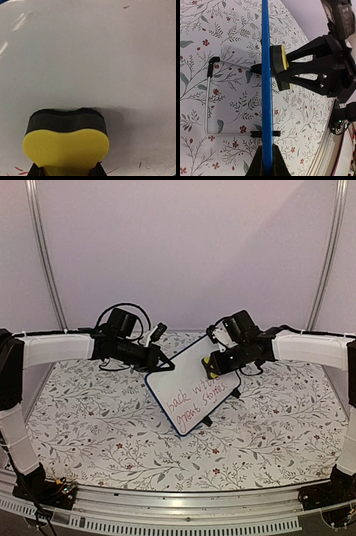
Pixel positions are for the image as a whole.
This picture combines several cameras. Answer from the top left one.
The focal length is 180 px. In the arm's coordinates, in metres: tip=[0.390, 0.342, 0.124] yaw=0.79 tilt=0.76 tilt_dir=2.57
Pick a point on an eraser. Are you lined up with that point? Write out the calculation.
Eraser: at (66, 143)
Going straight down, the gripper lands at: (66, 163)
Gap right in the image ≈ 0.005 m
Gap up in the image ≈ 0.015 m
Image right, in the arm's axes = (cos(yaw), sin(yaw)) = (cos(0.79), sin(0.79)) = (0.704, 0.710)
Image up, in the arm's axes = (-sin(yaw), cos(yaw)) = (-0.710, 0.704)
Move = gap right * image right + gap up * image up = 0.005 * (0.704, 0.710) + 0.015 * (-0.710, 0.704) = (-0.007, 0.014) m
Target = tip + move = (0.390, 0.342) + (-0.007, 0.014) = (0.383, 0.356) m
Distance to move = sqrt((-0.007)^2 + 0.014^2) = 0.016 m
Lined up (within 0.02 m)? 0.016 < 0.02, so yes
